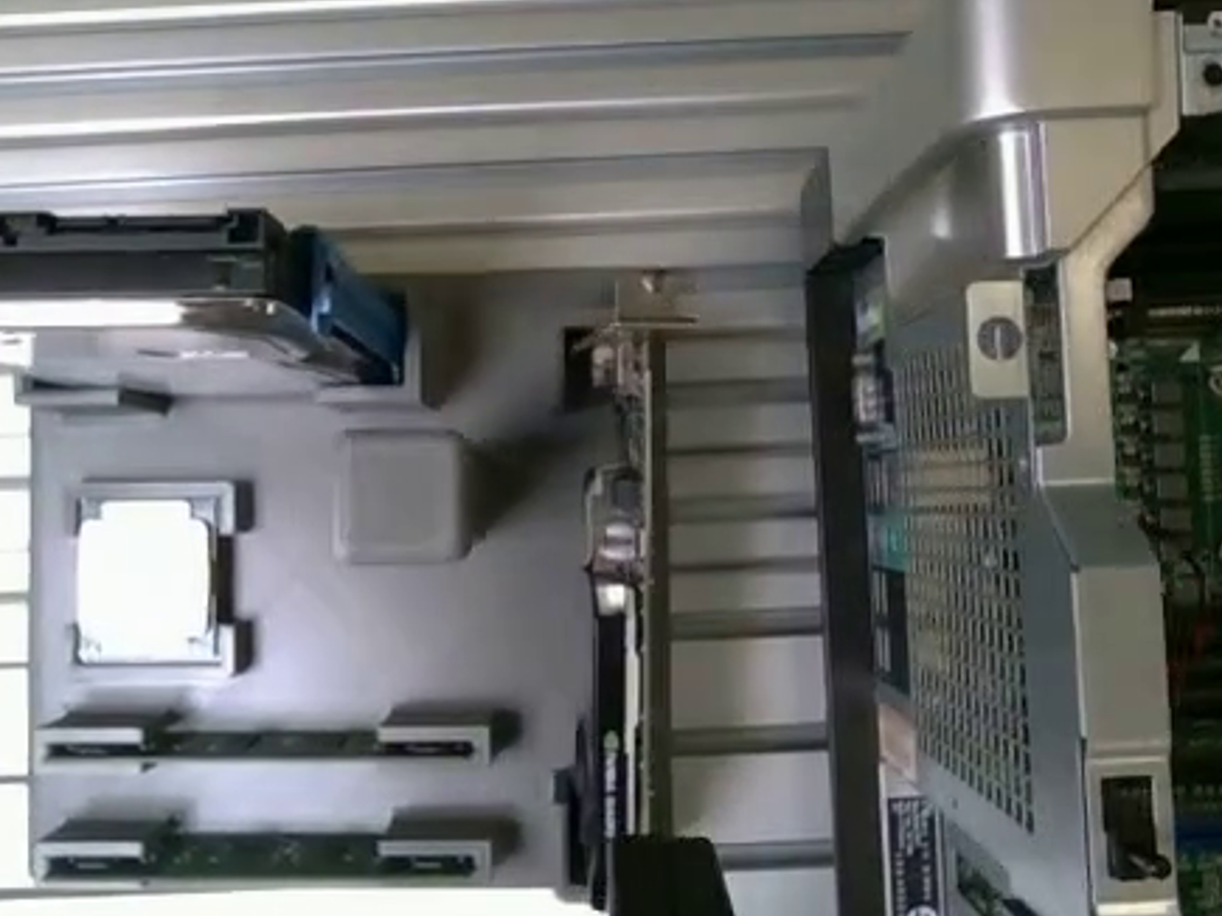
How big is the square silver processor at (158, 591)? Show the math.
True span ≈ 6.5 cm
Edge pixels: (158, 484), (158, 681)
Span in pixels = 681 - 484 = 197 px
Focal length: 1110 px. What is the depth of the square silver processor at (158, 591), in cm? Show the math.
Distance = focal length * true span / span in pixels = 1110 * 6.5 / 197 = 36.6 cm
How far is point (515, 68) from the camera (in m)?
0.39
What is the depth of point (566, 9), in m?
0.39
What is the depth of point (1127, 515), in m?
0.22
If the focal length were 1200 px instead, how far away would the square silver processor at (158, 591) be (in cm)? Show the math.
Distance = focal length * true span / span in pixels = 1200 * 6.5 / 197 = 39.6 cm
